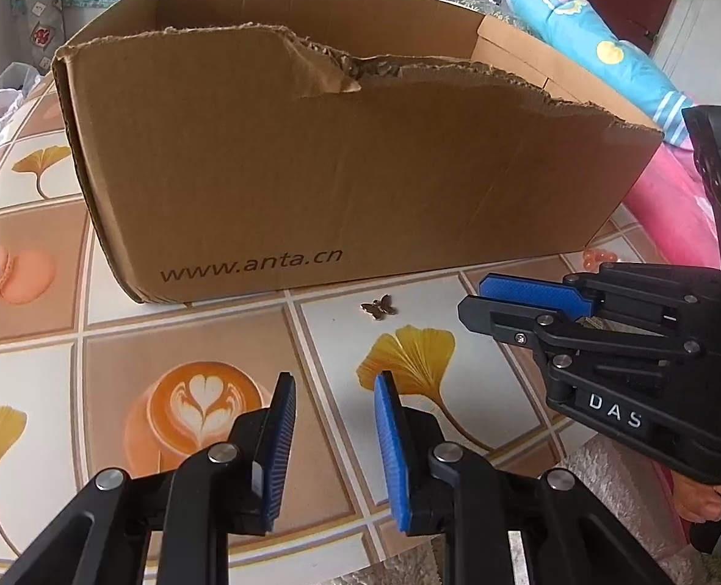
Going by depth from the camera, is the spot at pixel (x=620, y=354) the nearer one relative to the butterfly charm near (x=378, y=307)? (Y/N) Y
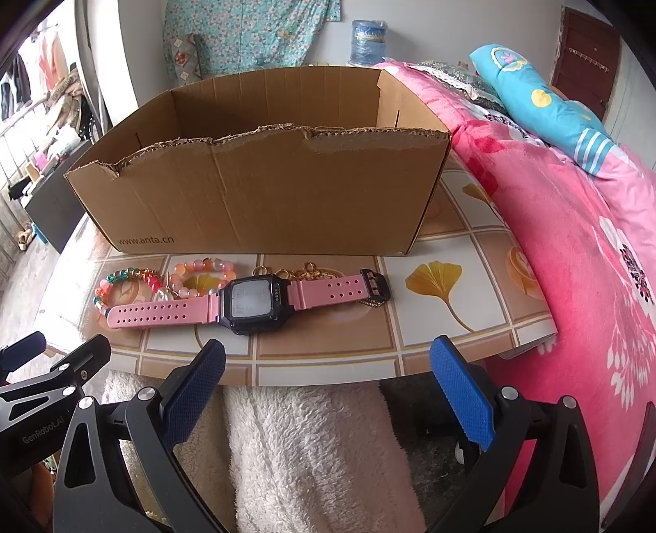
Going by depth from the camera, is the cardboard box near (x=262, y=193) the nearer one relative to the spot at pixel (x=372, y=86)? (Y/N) Y
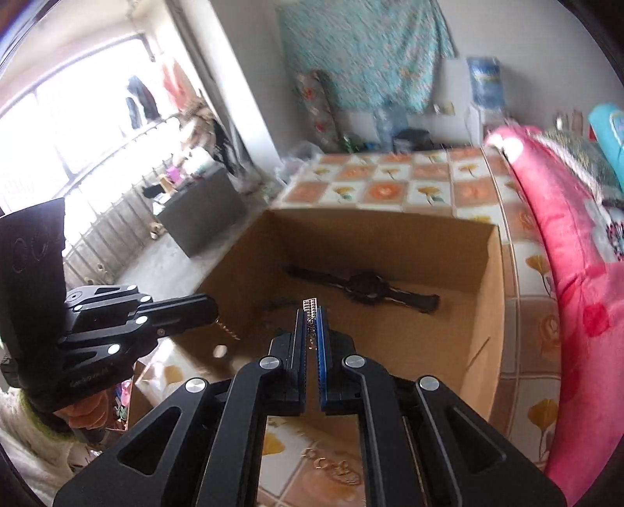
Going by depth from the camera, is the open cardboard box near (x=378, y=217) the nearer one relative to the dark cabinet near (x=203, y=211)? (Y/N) Y
